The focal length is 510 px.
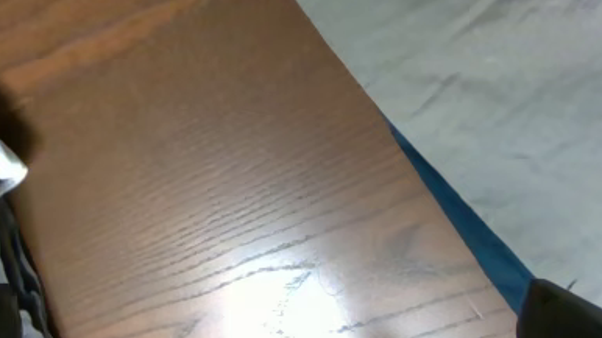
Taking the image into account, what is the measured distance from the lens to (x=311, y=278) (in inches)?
13.47

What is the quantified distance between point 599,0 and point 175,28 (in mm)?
251

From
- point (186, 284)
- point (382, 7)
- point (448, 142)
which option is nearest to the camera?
point (382, 7)

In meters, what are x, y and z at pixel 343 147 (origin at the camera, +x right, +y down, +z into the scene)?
(0.026, -0.014, 0.323)

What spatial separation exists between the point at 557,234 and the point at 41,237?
33.9cm

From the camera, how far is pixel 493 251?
337 millimetres

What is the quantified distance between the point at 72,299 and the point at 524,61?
333 mm

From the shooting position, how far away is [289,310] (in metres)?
0.347

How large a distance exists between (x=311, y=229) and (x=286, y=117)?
0.075 metres

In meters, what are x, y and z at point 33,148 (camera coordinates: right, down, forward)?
(-0.178, -0.013, 0.323)

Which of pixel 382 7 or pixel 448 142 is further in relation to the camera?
pixel 448 142

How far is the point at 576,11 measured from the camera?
299 mm

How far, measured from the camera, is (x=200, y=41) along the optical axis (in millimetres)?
308

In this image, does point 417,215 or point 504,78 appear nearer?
point 504,78

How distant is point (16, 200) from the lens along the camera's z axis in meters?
0.331

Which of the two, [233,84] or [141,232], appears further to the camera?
[141,232]

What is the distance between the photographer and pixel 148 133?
32.1 centimetres

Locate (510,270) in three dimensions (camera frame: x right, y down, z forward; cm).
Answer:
(13.4, 6.5, 33.9)

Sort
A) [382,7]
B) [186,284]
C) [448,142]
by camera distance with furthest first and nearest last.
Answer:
[186,284] → [448,142] → [382,7]

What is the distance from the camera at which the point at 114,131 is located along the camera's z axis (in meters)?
0.321

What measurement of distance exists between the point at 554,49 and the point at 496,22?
1.49 inches

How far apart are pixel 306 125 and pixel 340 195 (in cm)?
5.1

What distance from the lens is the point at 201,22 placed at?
305 millimetres
